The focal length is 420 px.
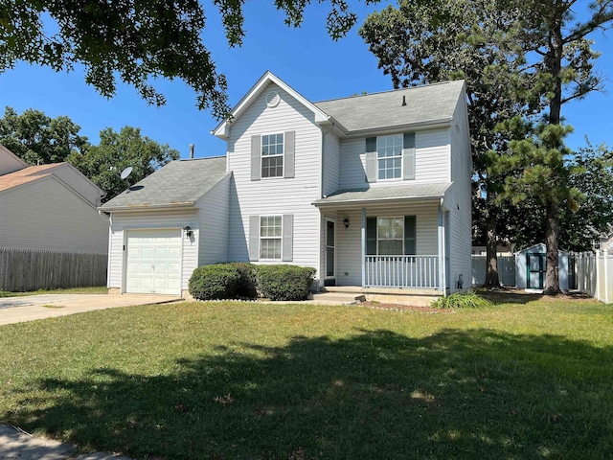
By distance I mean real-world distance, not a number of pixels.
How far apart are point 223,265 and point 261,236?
2.06 meters

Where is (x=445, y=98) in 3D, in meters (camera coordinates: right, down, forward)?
(5.10, -4.82, 15.35)

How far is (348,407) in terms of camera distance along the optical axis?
4062 mm

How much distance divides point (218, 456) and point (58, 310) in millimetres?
9450

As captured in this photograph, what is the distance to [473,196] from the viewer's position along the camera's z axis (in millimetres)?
21766

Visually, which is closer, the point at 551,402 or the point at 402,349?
the point at 551,402

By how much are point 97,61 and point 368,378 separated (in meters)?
4.49

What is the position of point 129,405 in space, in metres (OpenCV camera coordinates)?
(-1.71, 1.70, 4.06)

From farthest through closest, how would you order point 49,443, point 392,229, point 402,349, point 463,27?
point 463,27 → point 392,229 → point 402,349 → point 49,443

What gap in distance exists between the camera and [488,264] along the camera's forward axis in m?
22.8

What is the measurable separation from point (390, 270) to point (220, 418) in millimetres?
10221

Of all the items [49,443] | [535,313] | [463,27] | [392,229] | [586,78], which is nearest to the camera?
[49,443]

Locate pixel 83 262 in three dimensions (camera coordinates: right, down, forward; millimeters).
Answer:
(-10834, 1561, 20406)

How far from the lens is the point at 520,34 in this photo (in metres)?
16.3

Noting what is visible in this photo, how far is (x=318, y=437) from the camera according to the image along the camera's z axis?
3.46 meters

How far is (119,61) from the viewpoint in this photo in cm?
442

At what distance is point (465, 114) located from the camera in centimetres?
1742

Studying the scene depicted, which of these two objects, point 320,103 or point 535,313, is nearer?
point 535,313

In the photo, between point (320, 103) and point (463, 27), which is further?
point (463, 27)

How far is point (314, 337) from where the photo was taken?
7.13 m

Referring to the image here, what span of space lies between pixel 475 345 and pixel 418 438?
12.0ft

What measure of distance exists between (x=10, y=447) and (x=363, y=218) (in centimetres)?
1118

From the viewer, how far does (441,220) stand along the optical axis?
41.2 feet
